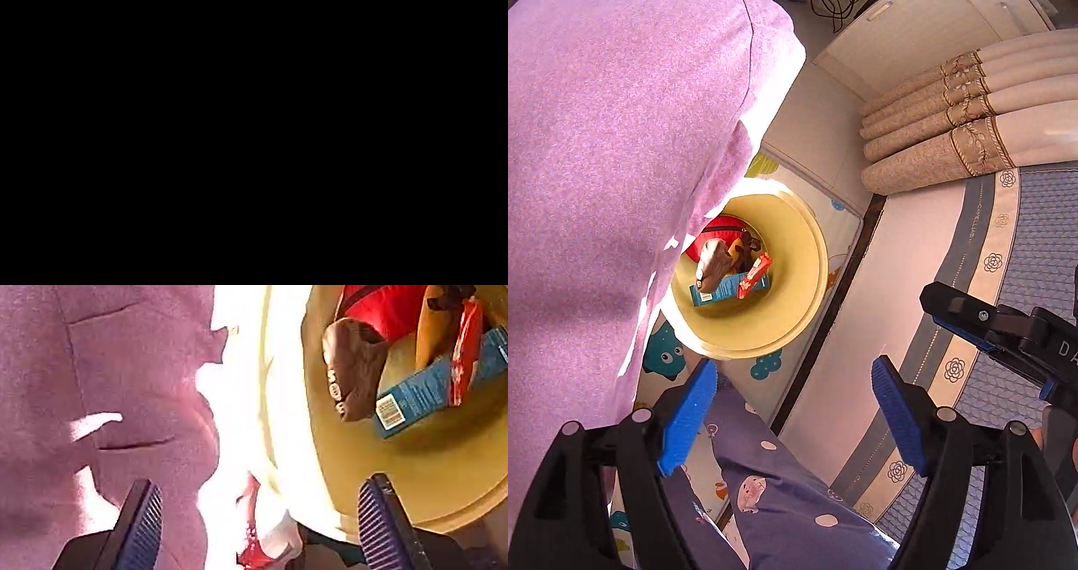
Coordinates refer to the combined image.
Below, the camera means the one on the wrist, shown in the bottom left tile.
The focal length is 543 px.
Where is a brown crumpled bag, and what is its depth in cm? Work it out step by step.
Location: (353, 372)
Opposite edges: (355, 320), (355, 421)
Span in pixels = 421 - 320 = 101 px
Real span ≈ 11.5 cm
Distance from the camera = focal length × real span / span in pixels = 543 × 11.5 / 101 = 61.8 cm
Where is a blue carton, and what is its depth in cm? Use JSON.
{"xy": [437, 394], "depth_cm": 53.9}
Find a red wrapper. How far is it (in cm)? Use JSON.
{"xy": [467, 350], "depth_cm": 51.9}
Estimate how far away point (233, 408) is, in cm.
44.1
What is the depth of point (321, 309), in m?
0.611
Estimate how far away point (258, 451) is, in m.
0.452
